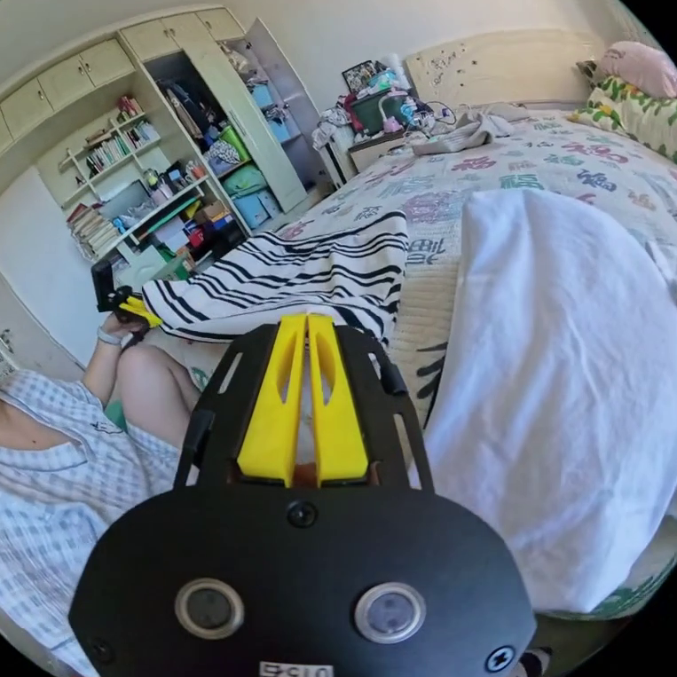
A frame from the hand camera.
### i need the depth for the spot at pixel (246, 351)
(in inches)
3.6 inches

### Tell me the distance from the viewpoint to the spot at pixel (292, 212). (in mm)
2191 millimeters

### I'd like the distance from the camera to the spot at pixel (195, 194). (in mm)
1619 millimeters

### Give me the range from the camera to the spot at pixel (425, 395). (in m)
0.188 meters

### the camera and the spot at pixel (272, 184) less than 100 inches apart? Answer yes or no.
yes

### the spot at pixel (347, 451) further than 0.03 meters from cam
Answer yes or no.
yes

